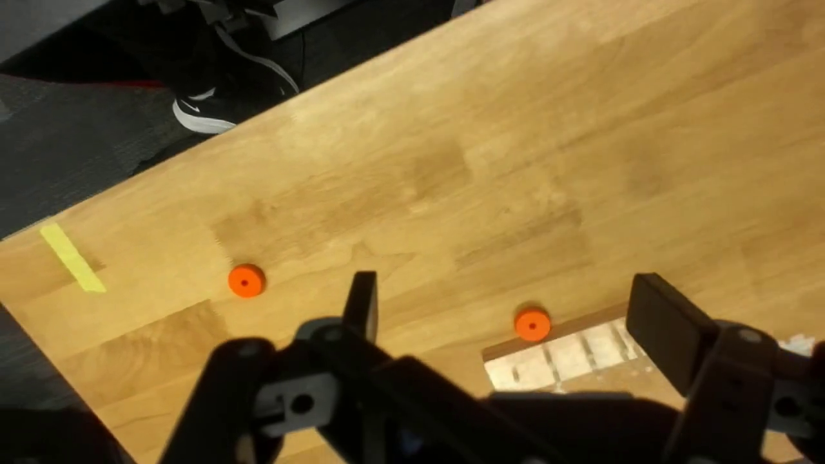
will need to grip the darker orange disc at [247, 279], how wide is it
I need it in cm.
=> 4
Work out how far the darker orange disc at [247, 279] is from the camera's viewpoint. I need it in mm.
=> 498
